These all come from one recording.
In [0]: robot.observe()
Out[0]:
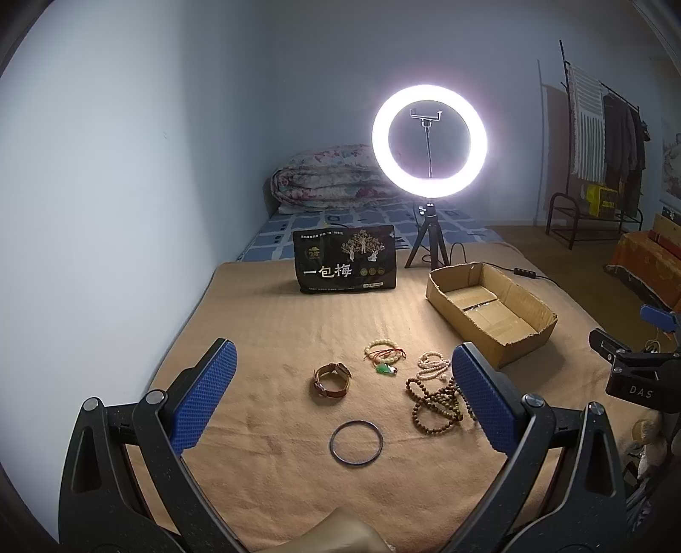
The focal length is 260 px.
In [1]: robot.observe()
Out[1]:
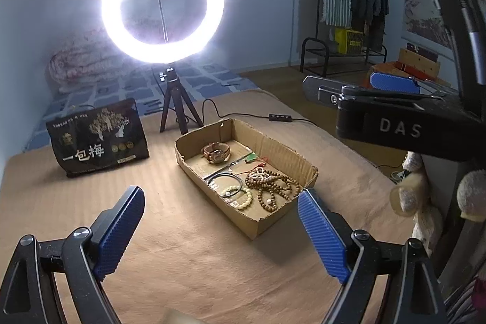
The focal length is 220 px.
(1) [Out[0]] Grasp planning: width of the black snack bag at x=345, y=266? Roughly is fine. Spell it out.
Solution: Six inches
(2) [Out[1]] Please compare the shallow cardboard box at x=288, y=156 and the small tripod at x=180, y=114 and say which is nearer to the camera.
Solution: The shallow cardboard box
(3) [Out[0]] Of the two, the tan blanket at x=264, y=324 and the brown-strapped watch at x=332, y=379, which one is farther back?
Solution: The tan blanket
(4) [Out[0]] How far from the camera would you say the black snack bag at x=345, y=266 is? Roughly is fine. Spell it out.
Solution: Twenty-four inches
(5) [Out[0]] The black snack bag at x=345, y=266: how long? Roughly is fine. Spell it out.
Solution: Nine inches
